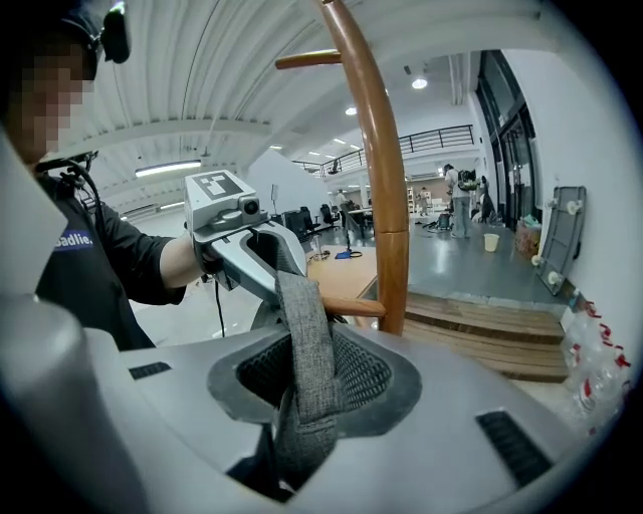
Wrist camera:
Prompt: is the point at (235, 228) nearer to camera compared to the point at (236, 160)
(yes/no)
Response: Yes

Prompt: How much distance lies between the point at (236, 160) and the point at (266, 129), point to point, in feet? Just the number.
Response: 5.4

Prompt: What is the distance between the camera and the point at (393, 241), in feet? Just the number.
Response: 0.4

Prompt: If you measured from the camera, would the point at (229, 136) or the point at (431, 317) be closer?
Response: point at (431, 317)

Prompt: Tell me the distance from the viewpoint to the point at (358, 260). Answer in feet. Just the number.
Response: 4.5

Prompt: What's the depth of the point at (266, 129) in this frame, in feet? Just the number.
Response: 6.7

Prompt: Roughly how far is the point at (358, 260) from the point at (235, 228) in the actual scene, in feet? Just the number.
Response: 4.2

